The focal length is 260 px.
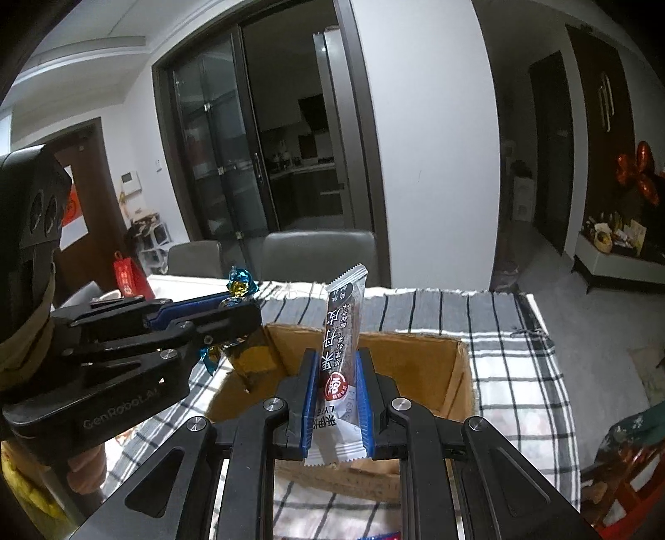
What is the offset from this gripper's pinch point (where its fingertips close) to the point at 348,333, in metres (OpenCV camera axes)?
(0.005, -0.013, -0.004)

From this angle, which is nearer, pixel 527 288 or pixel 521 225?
pixel 527 288

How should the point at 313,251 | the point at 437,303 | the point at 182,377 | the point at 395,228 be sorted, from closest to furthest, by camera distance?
the point at 182,377 → the point at 437,303 → the point at 313,251 → the point at 395,228

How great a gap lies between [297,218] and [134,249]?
7.495 ft

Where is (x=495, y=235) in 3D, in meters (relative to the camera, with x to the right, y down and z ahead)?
(0.826, -0.262, 1.128)

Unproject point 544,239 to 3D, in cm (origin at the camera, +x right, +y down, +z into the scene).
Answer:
(236.2, -53.0, 216.1)

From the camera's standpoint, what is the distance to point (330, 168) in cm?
310.1

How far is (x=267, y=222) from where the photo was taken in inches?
64.87

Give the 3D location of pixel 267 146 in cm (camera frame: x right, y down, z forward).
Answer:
(-102.4, -209.4, 333.8)

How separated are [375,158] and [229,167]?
1.022 metres

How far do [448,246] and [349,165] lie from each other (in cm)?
72.7

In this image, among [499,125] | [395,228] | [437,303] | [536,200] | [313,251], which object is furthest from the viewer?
[536,200]

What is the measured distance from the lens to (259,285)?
0.711 meters

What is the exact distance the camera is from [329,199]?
130.80 inches

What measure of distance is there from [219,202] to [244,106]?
2.483ft

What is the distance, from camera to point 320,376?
0.384ft

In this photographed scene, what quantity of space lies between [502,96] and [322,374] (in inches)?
150.73

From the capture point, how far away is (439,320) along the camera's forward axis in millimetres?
480

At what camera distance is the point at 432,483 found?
0.045m

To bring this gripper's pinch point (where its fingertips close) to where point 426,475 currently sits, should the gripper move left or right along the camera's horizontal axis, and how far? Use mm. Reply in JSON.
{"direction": "right", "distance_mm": 21}

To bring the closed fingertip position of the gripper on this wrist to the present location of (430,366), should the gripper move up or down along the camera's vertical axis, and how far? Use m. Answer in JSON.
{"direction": "down", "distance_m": 0.053}

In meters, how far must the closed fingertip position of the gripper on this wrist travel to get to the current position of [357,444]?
0.047

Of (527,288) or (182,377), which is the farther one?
(527,288)

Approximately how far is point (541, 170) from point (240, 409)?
11.458 ft

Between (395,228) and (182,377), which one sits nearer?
(182,377)

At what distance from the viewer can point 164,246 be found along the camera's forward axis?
184.3 cm

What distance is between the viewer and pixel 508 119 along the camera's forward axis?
2.208 meters
